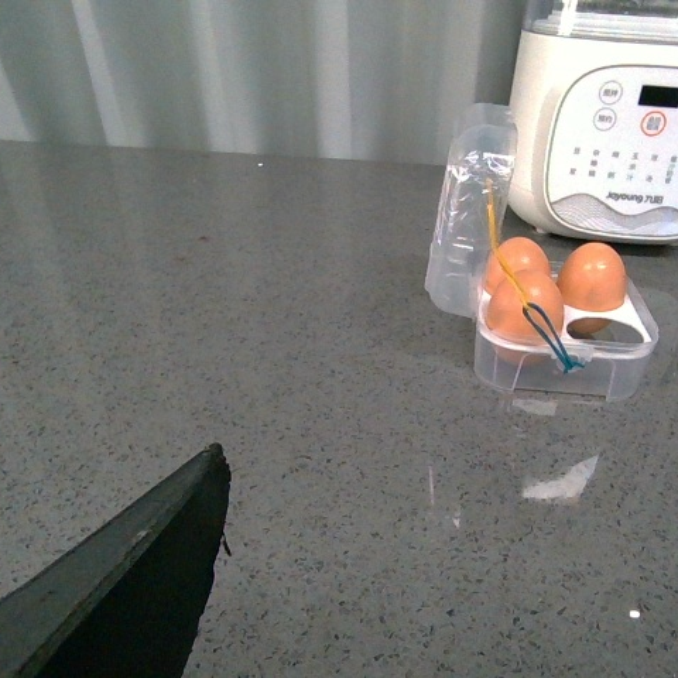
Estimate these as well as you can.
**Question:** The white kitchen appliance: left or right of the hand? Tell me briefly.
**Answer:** Confirmed: right.

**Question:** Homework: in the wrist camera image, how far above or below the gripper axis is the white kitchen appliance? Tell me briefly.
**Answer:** Offset is 0.018 m up.

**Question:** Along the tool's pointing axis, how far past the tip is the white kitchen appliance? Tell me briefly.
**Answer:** 0.385 m more.

